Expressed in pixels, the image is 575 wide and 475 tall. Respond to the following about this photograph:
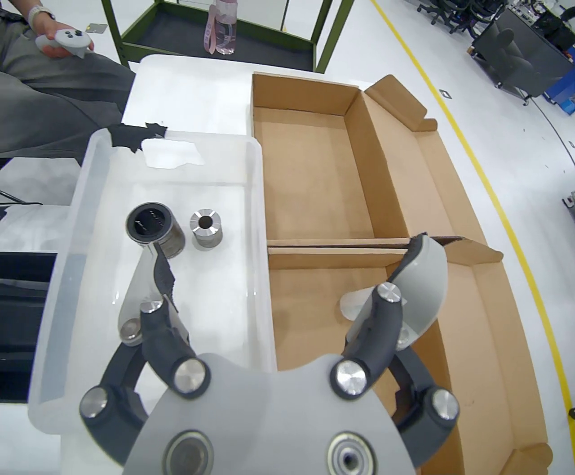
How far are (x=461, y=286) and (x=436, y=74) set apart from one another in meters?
2.662

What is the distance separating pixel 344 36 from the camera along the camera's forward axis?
183.6 cm

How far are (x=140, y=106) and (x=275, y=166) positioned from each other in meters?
0.274

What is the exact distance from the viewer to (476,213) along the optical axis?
1330mm

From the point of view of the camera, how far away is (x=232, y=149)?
28.7cm

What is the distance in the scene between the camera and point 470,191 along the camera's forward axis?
140.1 centimetres

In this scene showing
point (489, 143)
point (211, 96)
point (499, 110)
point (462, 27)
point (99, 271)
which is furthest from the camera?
point (462, 27)

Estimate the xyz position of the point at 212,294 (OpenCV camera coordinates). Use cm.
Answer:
(-9.5, 8.9, 29.1)

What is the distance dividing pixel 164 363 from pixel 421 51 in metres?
3.274

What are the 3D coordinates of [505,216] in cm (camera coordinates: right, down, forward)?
(159.6, -9.0, 141.9)

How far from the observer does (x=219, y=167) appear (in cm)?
31.7

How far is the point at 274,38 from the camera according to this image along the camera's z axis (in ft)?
2.774

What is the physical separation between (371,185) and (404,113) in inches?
9.28

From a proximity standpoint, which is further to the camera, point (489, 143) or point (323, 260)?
point (489, 143)

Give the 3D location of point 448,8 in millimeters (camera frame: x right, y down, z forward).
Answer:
(2262, -2983, 2527)

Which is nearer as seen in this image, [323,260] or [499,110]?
[323,260]

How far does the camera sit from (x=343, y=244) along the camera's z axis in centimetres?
27.8

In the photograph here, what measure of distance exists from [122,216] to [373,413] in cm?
36.3

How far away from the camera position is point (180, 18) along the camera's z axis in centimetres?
80.3

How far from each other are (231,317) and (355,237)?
230mm

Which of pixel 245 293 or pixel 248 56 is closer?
pixel 245 293

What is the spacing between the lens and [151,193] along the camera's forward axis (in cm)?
32.6

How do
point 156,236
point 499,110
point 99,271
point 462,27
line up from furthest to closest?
point 462,27
point 499,110
point 99,271
point 156,236
